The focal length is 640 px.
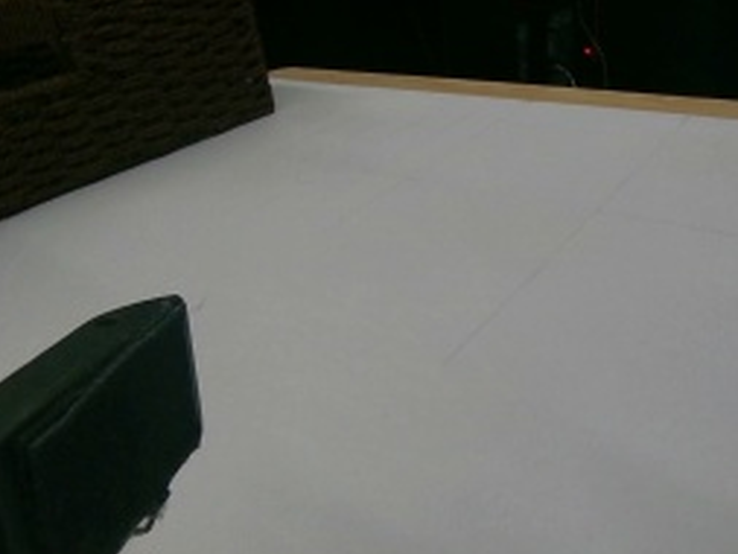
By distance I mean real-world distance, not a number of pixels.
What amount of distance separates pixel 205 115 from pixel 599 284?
358mm

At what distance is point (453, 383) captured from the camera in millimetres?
213

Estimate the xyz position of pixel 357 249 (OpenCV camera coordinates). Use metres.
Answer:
(-0.005, -0.013, 0.309)

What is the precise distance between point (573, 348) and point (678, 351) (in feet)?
0.116

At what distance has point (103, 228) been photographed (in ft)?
1.272

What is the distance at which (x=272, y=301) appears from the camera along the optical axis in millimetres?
281

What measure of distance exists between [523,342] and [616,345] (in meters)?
0.033

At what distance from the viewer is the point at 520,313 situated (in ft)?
0.783

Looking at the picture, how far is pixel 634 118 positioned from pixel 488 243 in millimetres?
187

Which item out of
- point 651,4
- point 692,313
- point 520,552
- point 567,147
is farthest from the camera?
point 651,4

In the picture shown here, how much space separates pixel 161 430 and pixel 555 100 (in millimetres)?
473

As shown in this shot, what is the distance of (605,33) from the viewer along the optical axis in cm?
188.4

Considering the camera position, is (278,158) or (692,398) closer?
(692,398)

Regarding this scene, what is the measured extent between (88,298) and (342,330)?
0.139m

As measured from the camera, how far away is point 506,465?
17.8 centimetres

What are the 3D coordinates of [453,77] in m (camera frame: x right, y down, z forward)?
(0.220, -0.512, 1.628)

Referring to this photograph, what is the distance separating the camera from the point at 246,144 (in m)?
0.482

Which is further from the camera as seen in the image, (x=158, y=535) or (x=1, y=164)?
(x=1, y=164)

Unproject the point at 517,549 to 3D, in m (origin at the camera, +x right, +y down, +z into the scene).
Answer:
(0.037, 0.069, 0.154)

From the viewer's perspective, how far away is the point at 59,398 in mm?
66

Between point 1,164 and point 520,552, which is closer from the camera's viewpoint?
point 520,552

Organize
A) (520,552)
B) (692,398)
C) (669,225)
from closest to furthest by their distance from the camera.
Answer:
(520,552)
(692,398)
(669,225)

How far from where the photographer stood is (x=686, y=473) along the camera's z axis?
16.1cm
